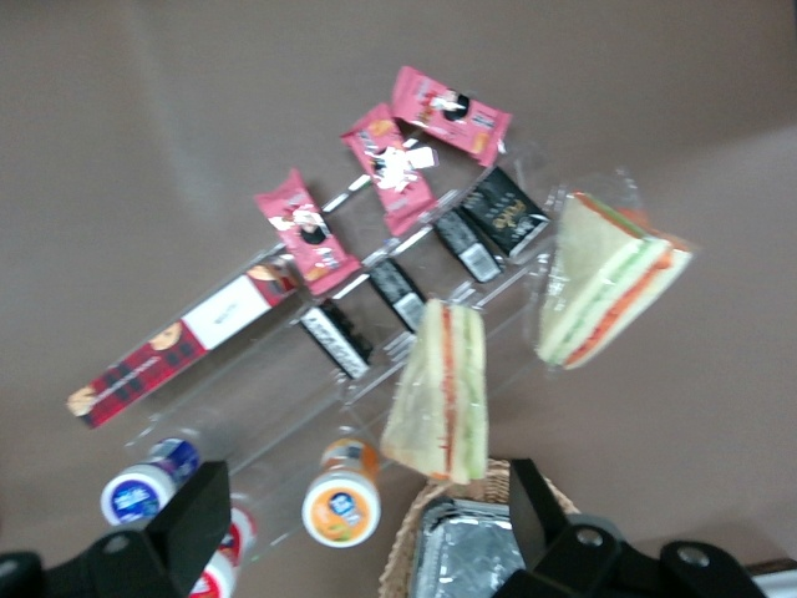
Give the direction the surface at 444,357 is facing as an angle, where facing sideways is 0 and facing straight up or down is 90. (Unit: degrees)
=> About 45°
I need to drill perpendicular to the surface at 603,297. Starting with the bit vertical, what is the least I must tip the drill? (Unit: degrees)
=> About 43°
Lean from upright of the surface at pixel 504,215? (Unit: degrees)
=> About 89°
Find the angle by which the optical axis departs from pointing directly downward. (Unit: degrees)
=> About 6°
